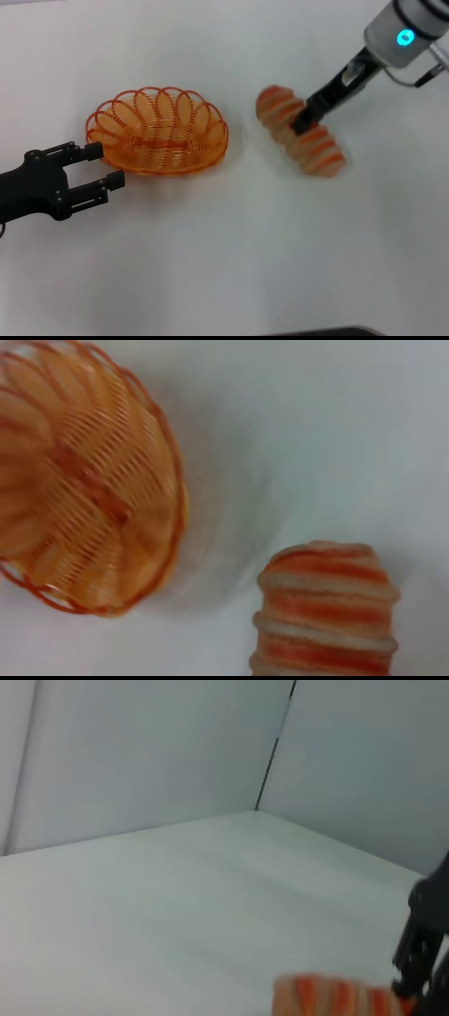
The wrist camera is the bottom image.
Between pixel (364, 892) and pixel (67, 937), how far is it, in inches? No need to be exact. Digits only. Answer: 12
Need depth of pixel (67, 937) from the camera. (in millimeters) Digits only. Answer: 490
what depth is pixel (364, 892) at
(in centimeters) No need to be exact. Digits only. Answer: 72
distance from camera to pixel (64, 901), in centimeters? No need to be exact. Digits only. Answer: 54
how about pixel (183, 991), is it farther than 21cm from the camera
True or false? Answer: True
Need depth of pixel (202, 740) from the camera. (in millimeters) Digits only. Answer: 747
